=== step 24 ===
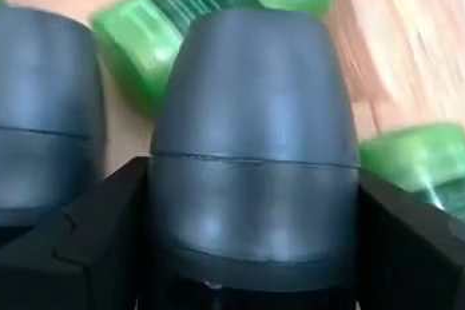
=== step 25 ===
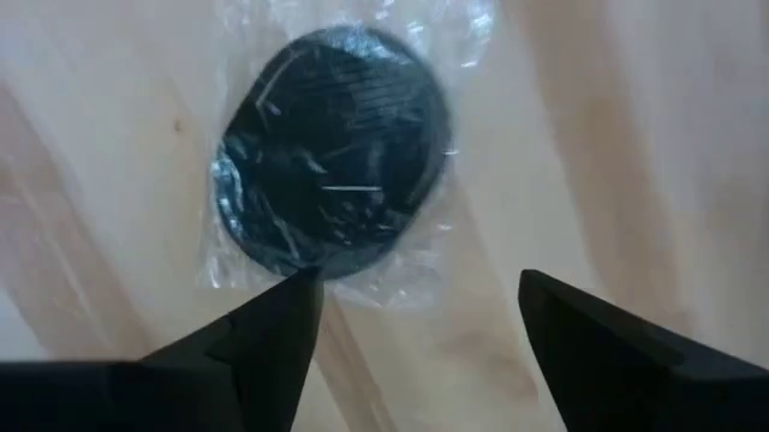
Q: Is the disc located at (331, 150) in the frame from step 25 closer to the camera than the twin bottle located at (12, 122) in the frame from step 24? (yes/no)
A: No
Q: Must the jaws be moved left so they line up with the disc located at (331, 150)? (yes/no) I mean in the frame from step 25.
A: Yes
